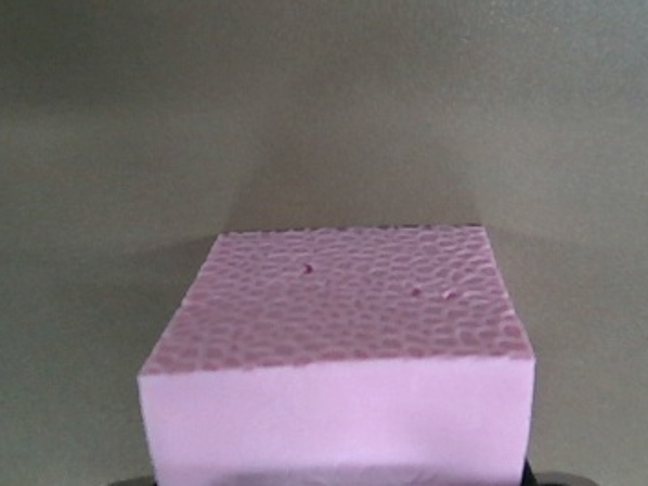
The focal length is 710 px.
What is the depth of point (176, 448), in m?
0.105
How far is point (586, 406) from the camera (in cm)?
17.7
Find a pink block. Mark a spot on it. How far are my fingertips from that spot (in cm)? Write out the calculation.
Where the fingertips would meet: pixel (355, 433), depth ≈ 16.4 cm
Pink block: pixel (334, 384), depth ≈ 10.4 cm
Forward = object depth − fingertip depth = 10.4 − 16.4 = -6.0 cm
Right of the fingertips ≈ 0.1 cm
Down from the fingertips ≈ -2.9 cm
Distance = √(forward² + right² + down²) = √((-6.0)² + 0.1² + (-2.9)²) = 6.7 cm
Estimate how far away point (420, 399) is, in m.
0.106
